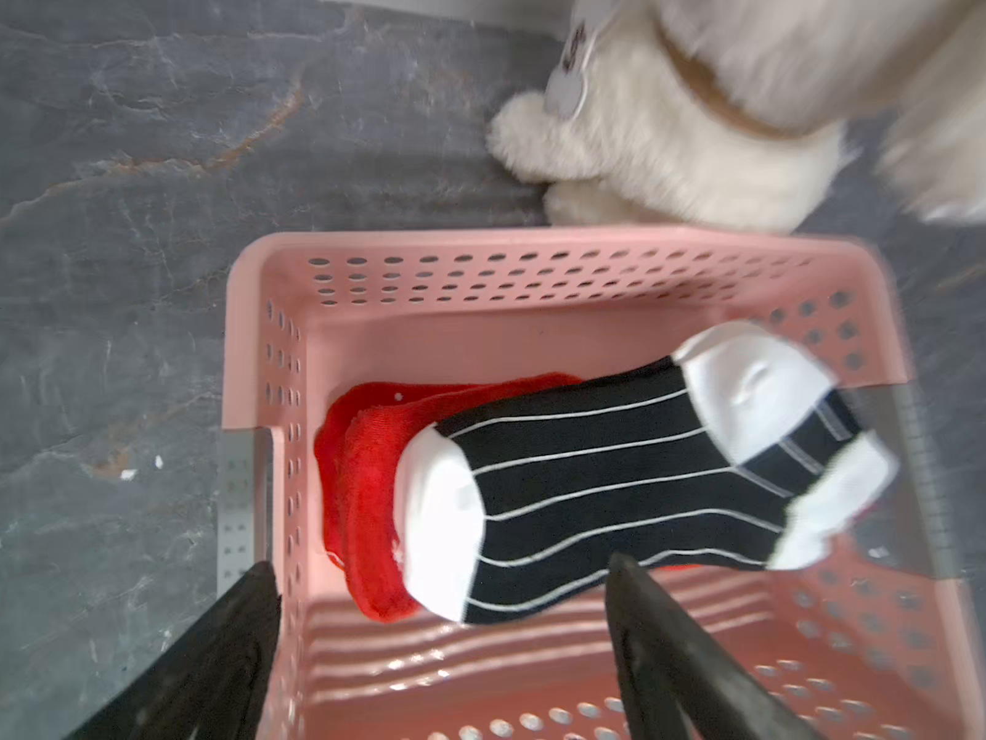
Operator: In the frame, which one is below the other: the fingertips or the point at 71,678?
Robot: the point at 71,678
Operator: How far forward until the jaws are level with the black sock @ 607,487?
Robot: roughly 7 centimeters
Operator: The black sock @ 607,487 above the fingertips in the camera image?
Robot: yes
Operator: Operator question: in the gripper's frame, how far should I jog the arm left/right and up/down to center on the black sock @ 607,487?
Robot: right: 7 centimeters, then down: 4 centimeters
